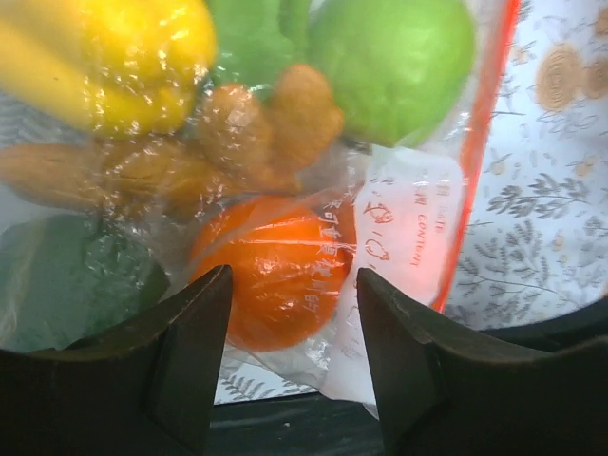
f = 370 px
**If you trim the photo inward from its left edge, which gets cut off first, the orange ball near (286, 261) or the green ball near (395, 59)?**
the orange ball

**If the green ball near (395, 59) should be pushed away from the orange ball near (286, 261), do the fingers go on its right or left side in the camera image?**
left

